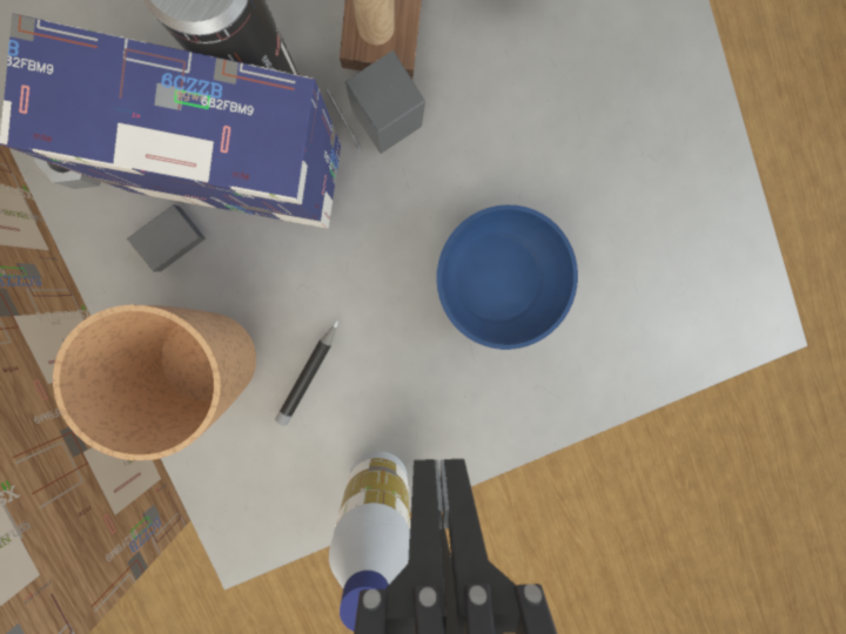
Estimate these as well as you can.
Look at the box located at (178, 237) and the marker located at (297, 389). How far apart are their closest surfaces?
around 141 mm
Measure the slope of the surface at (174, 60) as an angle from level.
around 0 degrees
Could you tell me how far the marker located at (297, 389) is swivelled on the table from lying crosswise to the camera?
around 60 degrees
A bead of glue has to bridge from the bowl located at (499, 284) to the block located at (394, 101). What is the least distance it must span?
around 98 mm
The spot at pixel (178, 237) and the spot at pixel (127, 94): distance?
around 125 mm
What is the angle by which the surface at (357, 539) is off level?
around 60 degrees
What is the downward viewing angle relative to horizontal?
around 84 degrees
